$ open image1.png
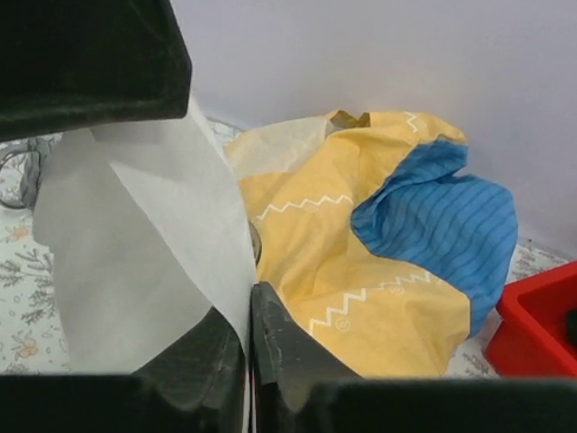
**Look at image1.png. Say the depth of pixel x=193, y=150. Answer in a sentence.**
Pixel x=193, y=150 sits 13.0 cm from the camera.

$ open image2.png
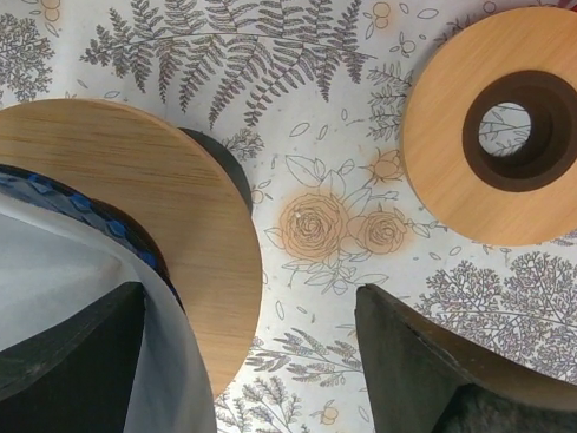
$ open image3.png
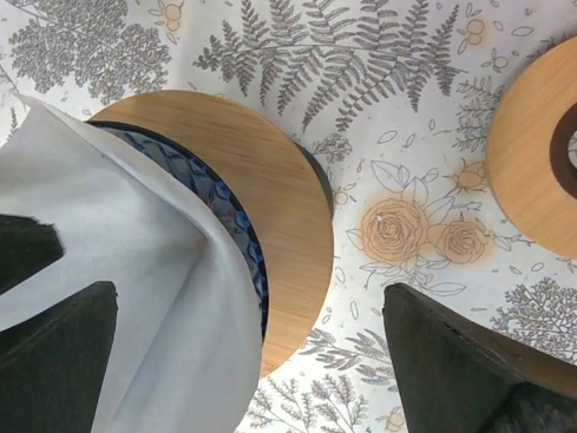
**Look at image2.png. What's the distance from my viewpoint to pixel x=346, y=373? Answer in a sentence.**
The distance from the camera to pixel x=346, y=373 is 32.8 cm.

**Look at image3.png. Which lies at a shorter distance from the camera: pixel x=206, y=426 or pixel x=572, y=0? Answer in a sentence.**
Between pixel x=206, y=426 and pixel x=572, y=0, the one closer to the camera is pixel x=206, y=426.

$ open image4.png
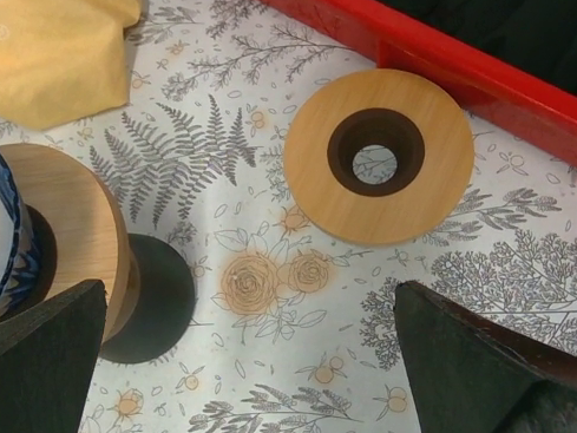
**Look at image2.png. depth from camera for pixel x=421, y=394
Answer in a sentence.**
Measured from the camera, pixel x=421, y=394 is 9.2 cm away.

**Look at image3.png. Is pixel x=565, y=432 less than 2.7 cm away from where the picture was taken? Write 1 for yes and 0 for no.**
0

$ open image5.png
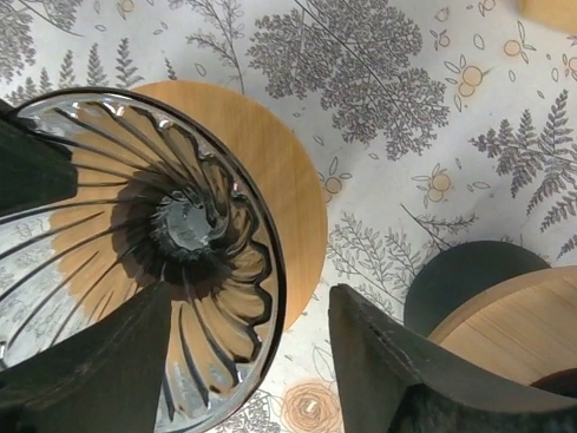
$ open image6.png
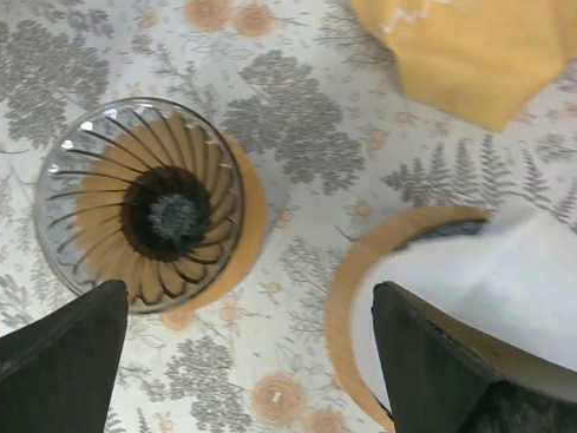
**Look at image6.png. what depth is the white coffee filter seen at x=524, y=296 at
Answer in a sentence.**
In camera coordinates, the white coffee filter seen at x=524, y=296 has a depth of 18.3 cm.

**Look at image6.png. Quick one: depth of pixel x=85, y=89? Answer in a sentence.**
Pixel x=85, y=89 is at a depth of 43.0 cm.

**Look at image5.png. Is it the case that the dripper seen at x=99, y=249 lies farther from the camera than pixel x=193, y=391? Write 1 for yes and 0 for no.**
1

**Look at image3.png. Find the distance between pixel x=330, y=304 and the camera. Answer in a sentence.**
Seen from the camera, pixel x=330, y=304 lies at a depth of 33.5 cm.

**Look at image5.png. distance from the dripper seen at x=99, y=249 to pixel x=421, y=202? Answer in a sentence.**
The vector from the dripper seen at x=99, y=249 to pixel x=421, y=202 has a length of 18.5 cm.

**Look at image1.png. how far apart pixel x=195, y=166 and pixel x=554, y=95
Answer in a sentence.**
In the real scene, pixel x=195, y=166 and pixel x=554, y=95 are separated by 52.0 cm, point to point.

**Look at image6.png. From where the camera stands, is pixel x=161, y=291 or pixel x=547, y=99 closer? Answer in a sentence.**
When pixel x=161, y=291 and pixel x=547, y=99 are compared by distance to the camera, the closer is pixel x=161, y=291.

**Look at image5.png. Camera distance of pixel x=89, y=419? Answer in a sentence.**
By my estimate, pixel x=89, y=419 is 7.2 cm from the camera.

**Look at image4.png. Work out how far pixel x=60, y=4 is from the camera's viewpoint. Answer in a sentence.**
The camera sees pixel x=60, y=4 at a depth of 36.0 cm.

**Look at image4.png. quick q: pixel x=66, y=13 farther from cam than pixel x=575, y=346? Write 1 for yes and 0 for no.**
1

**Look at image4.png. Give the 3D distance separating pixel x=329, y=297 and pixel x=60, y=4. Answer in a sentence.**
The 3D distance between pixel x=329, y=297 and pixel x=60, y=4 comes to 28.3 cm.

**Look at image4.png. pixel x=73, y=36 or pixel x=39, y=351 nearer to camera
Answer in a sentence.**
Pixel x=73, y=36 and pixel x=39, y=351 differ in depth, and the closer of them is pixel x=39, y=351.

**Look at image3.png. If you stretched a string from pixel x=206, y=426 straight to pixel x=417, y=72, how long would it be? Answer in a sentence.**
The straight-line distance between pixel x=206, y=426 and pixel x=417, y=72 is 24.6 cm.

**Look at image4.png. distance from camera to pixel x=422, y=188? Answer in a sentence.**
Along the camera's viewing axis, pixel x=422, y=188 is 32.3 cm out.

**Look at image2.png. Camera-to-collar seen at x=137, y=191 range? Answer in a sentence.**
From where the picture was taken, the collar seen at x=137, y=191 is about 15.4 cm away.

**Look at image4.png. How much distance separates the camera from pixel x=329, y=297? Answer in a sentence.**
The camera is separated from pixel x=329, y=297 by 34.0 cm.

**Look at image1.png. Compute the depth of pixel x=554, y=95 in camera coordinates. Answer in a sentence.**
Measured from the camera, pixel x=554, y=95 is 54.4 cm away.

